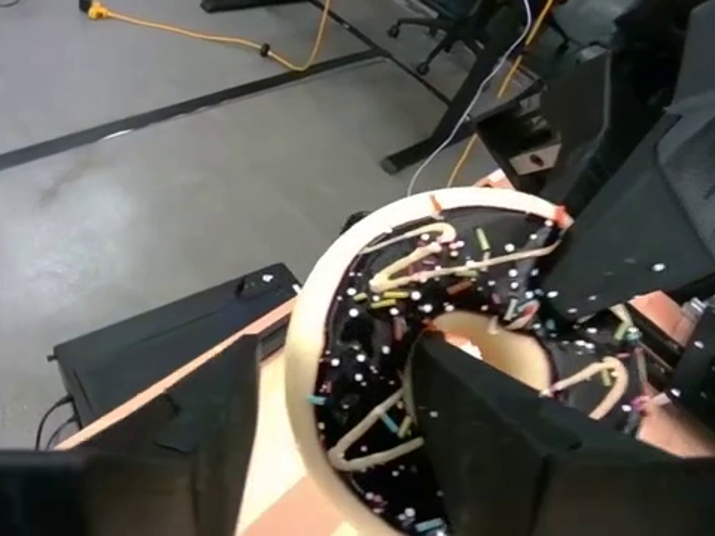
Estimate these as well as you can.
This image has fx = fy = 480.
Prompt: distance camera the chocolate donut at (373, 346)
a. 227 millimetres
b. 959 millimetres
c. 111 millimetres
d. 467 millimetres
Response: c.

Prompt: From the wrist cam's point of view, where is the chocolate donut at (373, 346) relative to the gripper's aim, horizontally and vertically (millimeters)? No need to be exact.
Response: Right 7 millimetres and up 2 millimetres.

